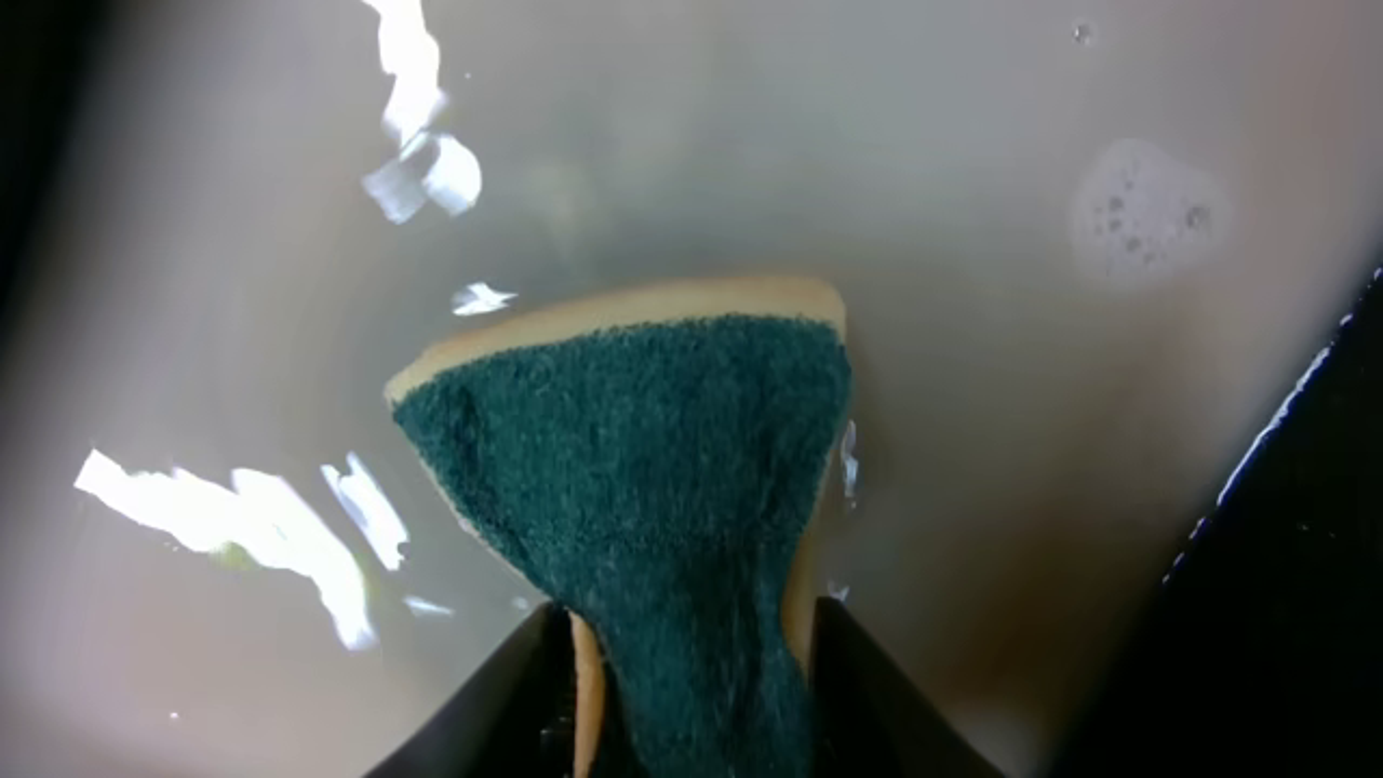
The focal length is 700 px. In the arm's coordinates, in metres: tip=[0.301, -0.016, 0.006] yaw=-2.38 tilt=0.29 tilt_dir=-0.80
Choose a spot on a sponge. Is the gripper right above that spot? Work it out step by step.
Sponge: pixel (621, 420)
Spot straight below the gripper: (685, 639)
Offset right in the image ≈ -0.007 m
Offset up in the image ≈ 0.032 m
Image right, in the arm's axes = (cos(yaw), sin(yaw)) = (cos(-2.38), sin(-2.38)) = (-0.724, -0.690)
Image up, in the arm's axes = (-sin(yaw), cos(yaw)) = (0.690, -0.724)
Move = offset right × image right + offset up × image up = -0.007 × (-0.724, -0.690) + 0.032 × (0.690, -0.724) = (0.027, -0.018) m
Target = tip + move = (0.301, -0.016) + (0.027, -0.018) = (0.328, -0.034) m
Distance to move = √(0.027² + (-0.018)²) = 0.032 m
Lined up (within 0.02 m)? 0.032 ≥ 0.02, so no
